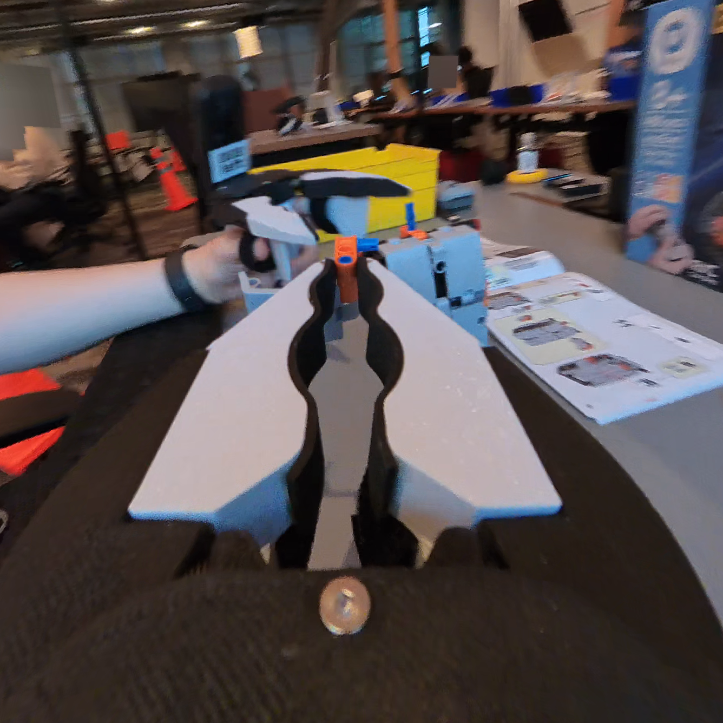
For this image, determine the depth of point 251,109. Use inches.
about 100.0 in
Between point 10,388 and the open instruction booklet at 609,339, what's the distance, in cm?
about 157.2 cm
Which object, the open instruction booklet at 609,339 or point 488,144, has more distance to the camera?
point 488,144
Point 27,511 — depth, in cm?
about 23.4 cm
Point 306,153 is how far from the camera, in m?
about 1.709 m
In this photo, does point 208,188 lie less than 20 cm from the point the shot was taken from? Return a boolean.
false
